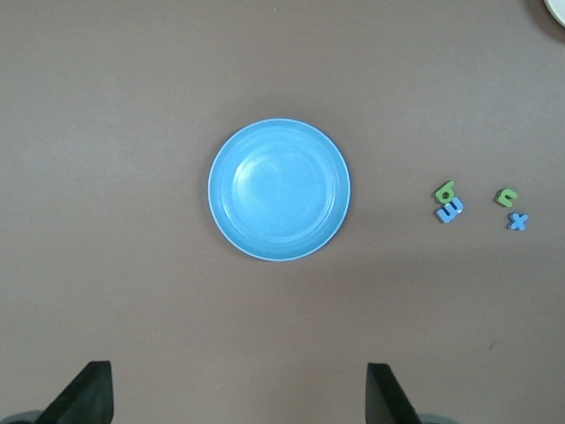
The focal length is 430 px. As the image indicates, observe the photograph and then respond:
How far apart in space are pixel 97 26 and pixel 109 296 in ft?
1.265

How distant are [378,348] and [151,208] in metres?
0.404

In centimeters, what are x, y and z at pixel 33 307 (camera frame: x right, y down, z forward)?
(-37.0, 14.3, 62.0)

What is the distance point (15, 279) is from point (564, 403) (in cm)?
87.8

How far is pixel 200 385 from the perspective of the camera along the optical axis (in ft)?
2.129

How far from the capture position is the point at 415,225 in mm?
652

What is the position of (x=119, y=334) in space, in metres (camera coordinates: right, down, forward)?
(-0.246, 0.184, 0.633)

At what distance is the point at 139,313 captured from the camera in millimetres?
633

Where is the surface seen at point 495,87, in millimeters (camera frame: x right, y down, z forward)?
(311, -182, 644)

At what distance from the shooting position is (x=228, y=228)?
0.615m

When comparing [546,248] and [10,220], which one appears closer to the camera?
[10,220]

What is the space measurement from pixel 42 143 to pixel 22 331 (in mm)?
281

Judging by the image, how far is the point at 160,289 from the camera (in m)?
0.632

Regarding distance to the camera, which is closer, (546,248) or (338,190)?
(338,190)

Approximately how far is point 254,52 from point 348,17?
14.3 centimetres

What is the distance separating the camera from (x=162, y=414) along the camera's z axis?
0.649m

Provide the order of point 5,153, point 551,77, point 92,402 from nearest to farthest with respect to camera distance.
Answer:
1. point 92,402
2. point 5,153
3. point 551,77

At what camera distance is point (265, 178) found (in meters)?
0.623

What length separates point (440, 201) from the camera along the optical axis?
2.131ft

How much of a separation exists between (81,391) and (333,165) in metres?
0.525

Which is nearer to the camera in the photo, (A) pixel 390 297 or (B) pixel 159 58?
(B) pixel 159 58

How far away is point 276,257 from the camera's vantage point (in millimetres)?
615

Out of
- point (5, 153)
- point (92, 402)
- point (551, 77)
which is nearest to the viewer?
point (92, 402)
